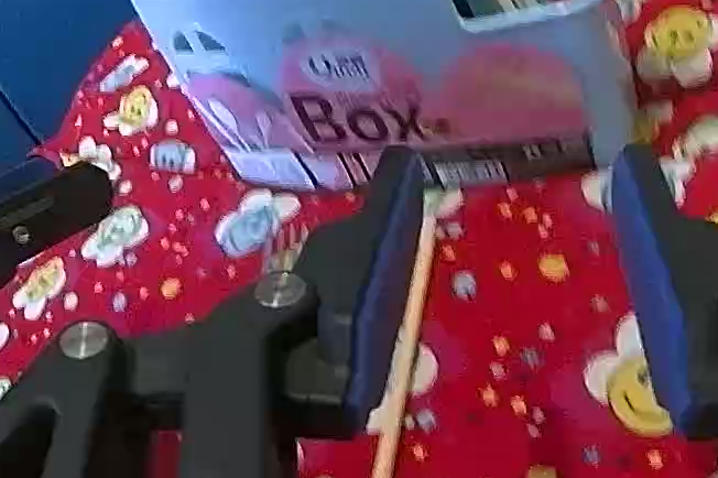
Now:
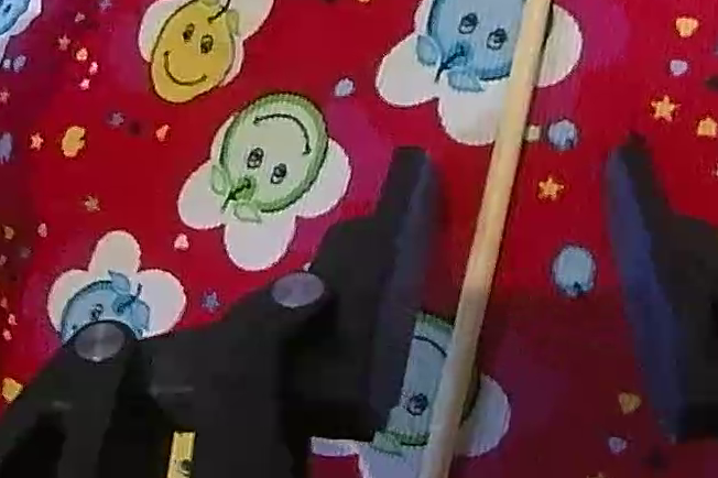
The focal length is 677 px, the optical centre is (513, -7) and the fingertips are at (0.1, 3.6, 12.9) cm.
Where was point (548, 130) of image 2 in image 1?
[417, 418]
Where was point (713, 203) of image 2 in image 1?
[525, 448]
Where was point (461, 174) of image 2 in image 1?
[365, 450]
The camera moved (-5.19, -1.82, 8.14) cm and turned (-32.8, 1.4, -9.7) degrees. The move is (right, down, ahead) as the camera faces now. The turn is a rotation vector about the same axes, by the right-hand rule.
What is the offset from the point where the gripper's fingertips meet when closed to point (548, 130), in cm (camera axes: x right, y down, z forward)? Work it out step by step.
In image 1: (417, 418)
Lens distortion: too large to triangulate
Estimated depth ≈ 12.9 cm
Right of the camera = (x − centre x) × depth ÷ focal length = (548 − 513) × 12.9 ÷ 677 = 0.7 cm
Down from the camera = (y − centre y) × depth ÷ focal length = (130 − (-7)) × 12.9 ÷ 677 = 2.6 cm
Offset = (right, down, depth) − fingertips = (0.7, 2.6, 12.9) − (0.1, 3.6, 12.9) = (0.6, -1.0, 0.0) cm
Between the fingers? yes
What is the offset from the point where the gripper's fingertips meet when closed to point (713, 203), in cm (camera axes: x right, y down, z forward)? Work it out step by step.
In image 1: (525, 448)
Lens distortion: too large to triangulate
Estimated depth ≈ 11.8 cm
Right of the camera ≈ 3.7 cm
Down from the camera ≈ 3.9 cm
Offset = (right, down, depth) − fingertips = (3.7, 3.9, 11.8) − (0.1, 3.6, 12.9) = (3.6, 0.3, -1.1) cm
Between the fingers? maybe
